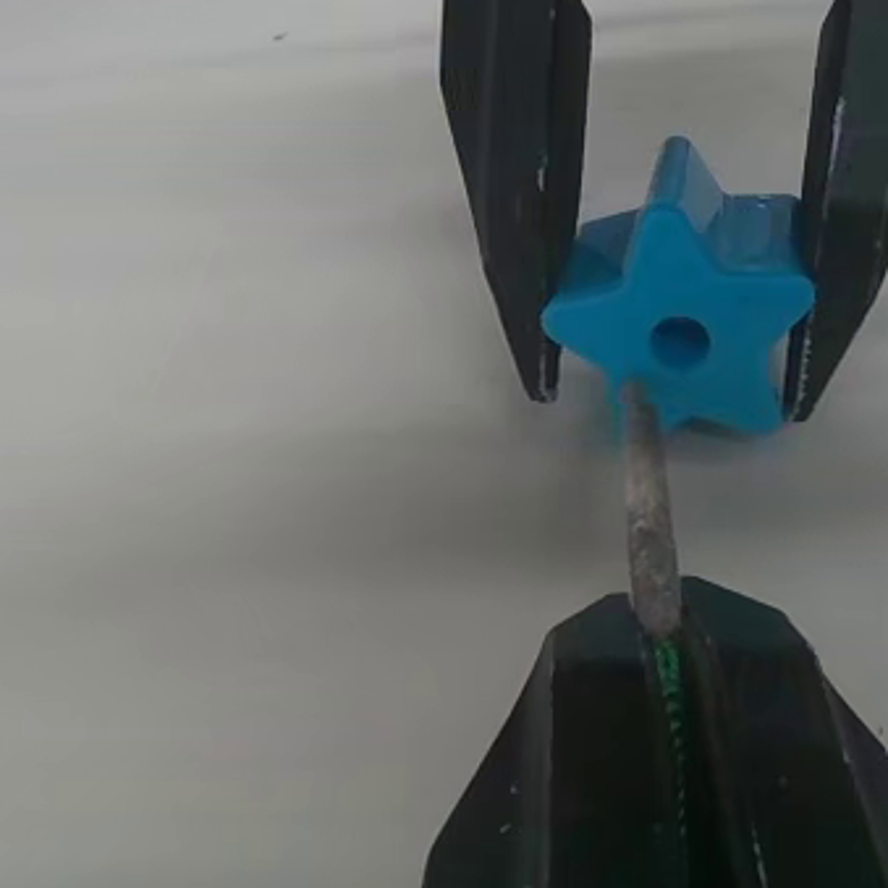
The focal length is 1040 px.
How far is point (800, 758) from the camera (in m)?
0.068
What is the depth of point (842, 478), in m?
0.131
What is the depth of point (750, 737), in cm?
6.9
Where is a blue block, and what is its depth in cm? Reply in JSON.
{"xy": [682, 292], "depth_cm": 12.1}
